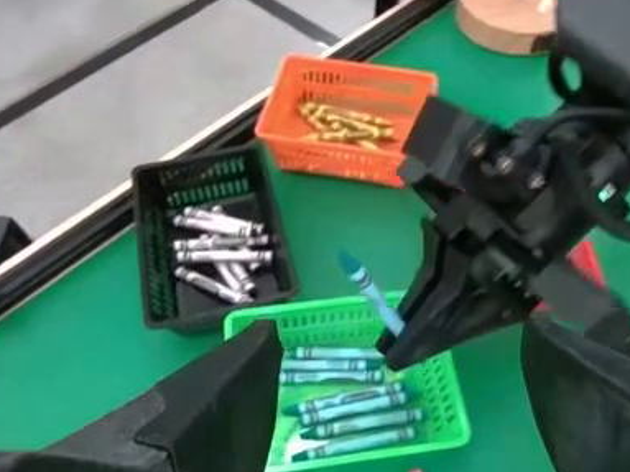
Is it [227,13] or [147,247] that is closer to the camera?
[147,247]

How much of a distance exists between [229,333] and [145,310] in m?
0.066

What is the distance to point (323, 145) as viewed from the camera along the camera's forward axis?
0.486 meters

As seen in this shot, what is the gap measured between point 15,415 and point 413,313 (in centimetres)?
32.1

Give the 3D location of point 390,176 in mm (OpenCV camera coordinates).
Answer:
(73, -56, 504)

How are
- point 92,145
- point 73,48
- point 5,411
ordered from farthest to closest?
point 73,48 → point 92,145 → point 5,411

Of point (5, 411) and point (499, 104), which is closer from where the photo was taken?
point (5, 411)

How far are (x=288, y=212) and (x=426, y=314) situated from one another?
0.847ft

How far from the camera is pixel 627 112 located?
0.717 feet

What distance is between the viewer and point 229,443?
0.076m

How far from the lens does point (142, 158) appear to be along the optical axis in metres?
1.633

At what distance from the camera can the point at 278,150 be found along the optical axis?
0.503 m

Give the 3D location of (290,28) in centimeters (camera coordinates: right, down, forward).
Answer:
(-8.5, -75.0, 195.8)

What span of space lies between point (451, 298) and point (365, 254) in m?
0.216

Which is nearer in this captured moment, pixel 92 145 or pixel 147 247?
pixel 147 247

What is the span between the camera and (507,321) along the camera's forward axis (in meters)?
0.272

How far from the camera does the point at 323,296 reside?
17.92 inches

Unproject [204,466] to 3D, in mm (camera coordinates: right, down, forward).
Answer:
(-14, 29, 67)

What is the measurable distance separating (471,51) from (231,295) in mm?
415

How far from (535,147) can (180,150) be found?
14.82 inches

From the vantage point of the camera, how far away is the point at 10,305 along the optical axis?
1.502ft

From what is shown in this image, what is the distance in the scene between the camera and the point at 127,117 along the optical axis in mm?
1724

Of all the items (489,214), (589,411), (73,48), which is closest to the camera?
(589,411)
